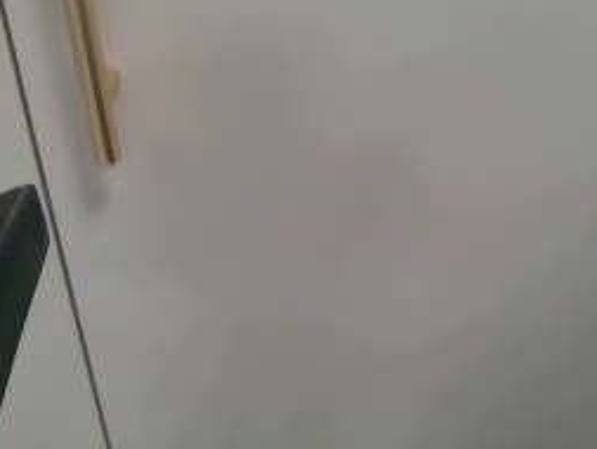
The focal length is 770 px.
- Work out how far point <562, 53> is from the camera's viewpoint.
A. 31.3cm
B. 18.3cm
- A.
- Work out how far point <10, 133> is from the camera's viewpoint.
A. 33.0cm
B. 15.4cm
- A.
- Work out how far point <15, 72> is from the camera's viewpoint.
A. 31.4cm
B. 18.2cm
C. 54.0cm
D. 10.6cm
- A.
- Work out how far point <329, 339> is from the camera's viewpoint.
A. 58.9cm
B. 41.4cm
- B.
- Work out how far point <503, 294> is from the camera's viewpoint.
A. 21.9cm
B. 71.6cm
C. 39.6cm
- C.
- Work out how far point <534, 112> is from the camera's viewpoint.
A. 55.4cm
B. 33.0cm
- B.
